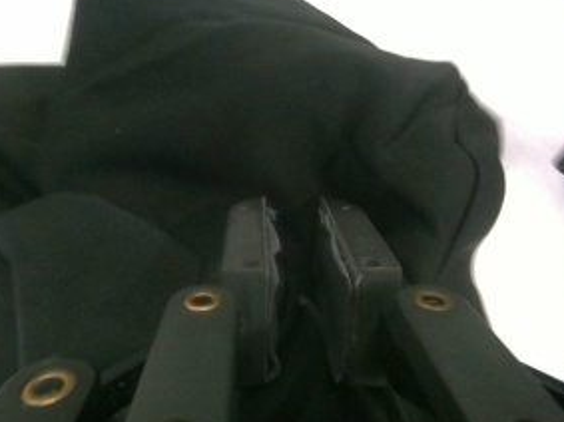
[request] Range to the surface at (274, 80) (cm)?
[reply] 12.7 cm
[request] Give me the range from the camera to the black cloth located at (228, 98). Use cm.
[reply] 12.8 cm
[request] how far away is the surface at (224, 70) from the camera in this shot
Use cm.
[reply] 13.3 cm
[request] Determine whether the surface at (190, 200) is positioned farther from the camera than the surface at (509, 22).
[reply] no
